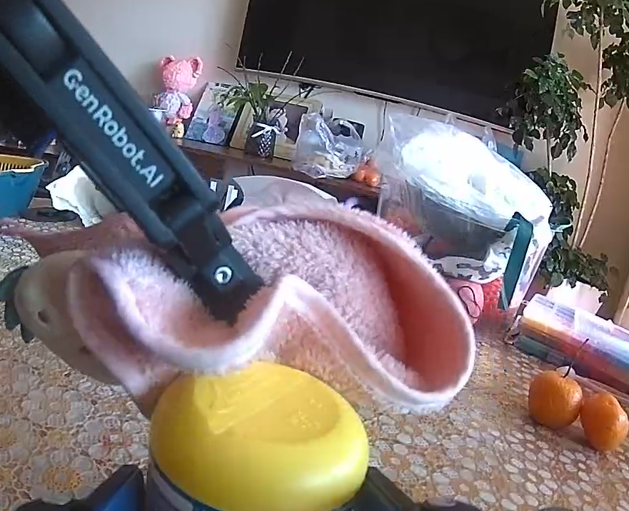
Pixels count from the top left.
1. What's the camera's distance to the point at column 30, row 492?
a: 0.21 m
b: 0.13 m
a: 0.21 m
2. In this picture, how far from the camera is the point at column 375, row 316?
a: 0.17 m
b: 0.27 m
a: 0.17 m
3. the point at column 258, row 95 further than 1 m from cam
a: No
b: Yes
b: Yes
